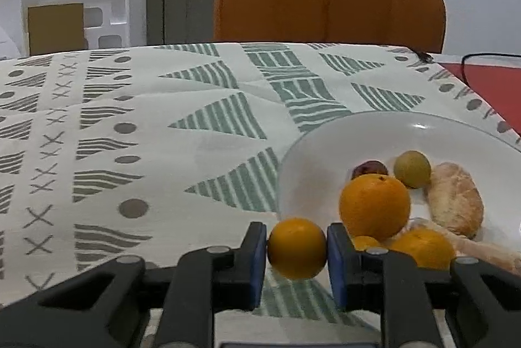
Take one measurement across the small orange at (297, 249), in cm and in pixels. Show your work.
Actual size ~ 2.1 cm
Opposite edges: (297, 218), (297, 279)
Size in the image = 279 - 218 = 61 px
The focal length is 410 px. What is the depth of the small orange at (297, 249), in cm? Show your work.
Distance from the camera = focal length * actual size / size in the image = 410 * 2.1 / 61 = 14.1 cm
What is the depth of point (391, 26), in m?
0.816
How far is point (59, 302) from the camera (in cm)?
7.2
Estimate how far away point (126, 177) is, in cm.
26.1
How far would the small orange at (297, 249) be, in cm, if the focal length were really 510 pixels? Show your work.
Distance from the camera = focal length * actual size / size in the image = 510 * 2.1 / 61 = 17.6 cm
